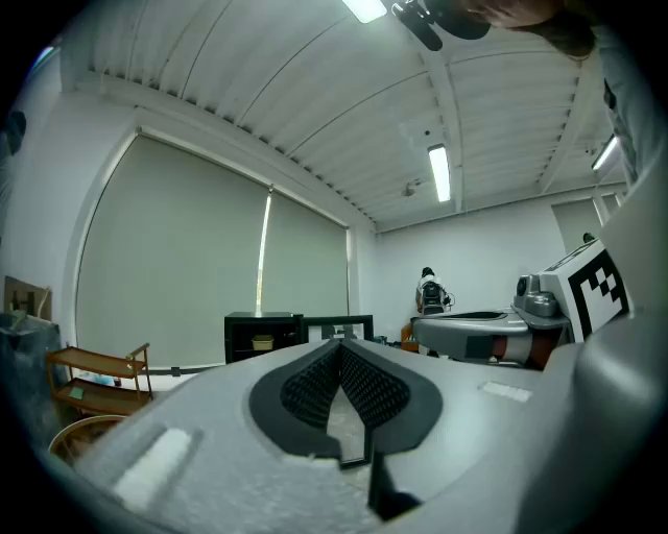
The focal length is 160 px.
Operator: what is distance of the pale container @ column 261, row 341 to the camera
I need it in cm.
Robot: Around 71.3 cm
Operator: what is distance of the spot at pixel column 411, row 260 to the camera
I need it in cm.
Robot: Around 327.5 cm
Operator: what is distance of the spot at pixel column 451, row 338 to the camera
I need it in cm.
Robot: Around 9.8 cm
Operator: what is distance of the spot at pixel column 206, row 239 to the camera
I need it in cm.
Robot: Around 122.6 cm
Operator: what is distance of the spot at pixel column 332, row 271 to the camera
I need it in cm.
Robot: Around 266.9 cm
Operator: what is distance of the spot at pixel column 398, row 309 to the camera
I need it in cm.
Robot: Around 328.7 cm
